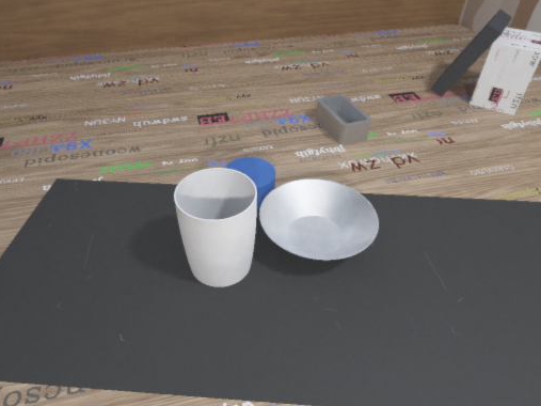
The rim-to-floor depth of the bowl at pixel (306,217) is 0.025 m.
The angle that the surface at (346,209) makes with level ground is 43°.
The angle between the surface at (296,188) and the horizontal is 43°.
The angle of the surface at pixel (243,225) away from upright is 1°.
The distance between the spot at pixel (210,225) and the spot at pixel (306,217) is 0.139 m.
